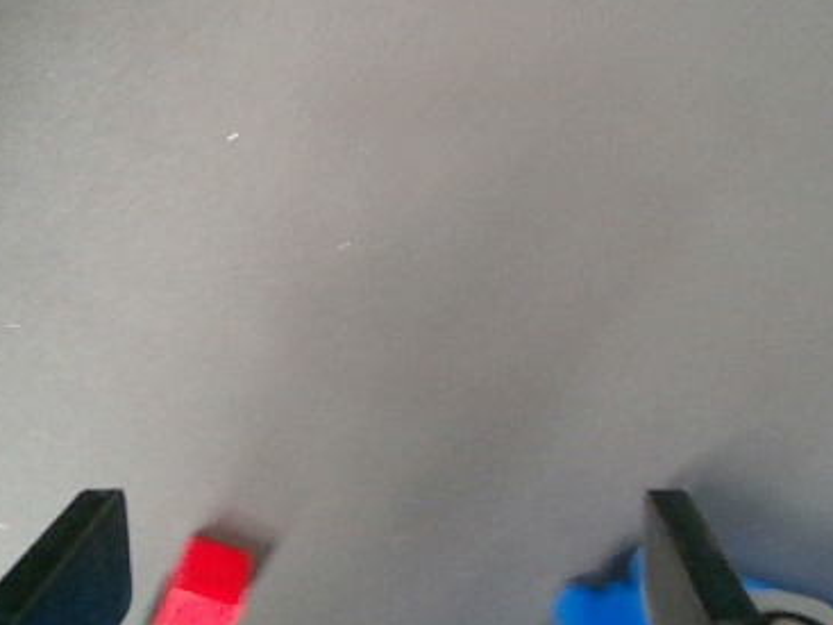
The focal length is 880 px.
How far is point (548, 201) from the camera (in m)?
0.394
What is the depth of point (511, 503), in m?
0.461
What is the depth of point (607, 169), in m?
0.389
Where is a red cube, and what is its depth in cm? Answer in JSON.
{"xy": [200, 607], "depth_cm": 44.2}
